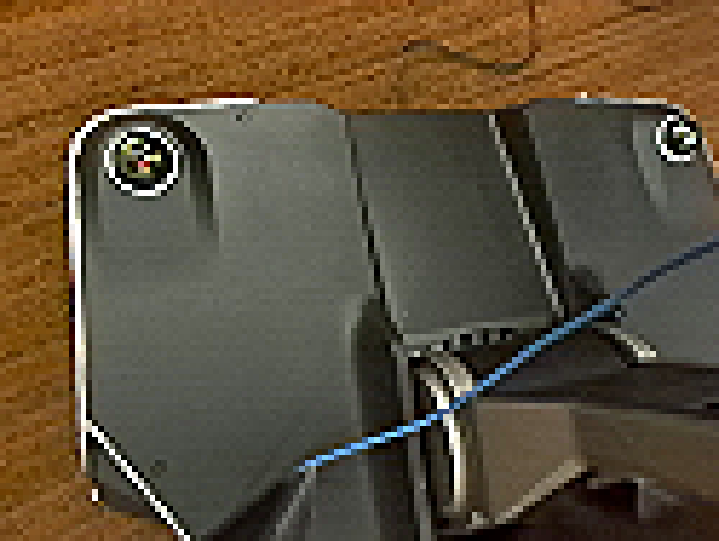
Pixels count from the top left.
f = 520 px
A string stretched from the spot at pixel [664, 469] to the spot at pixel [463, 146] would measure forty centimetres.
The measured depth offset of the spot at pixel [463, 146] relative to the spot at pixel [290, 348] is thirteen centimetres.
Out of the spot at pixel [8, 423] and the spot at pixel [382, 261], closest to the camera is the spot at pixel [382, 261].
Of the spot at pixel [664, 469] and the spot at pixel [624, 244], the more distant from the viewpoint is the spot at pixel [624, 244].
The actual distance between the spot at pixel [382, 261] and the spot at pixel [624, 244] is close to twenty-six centimetres.
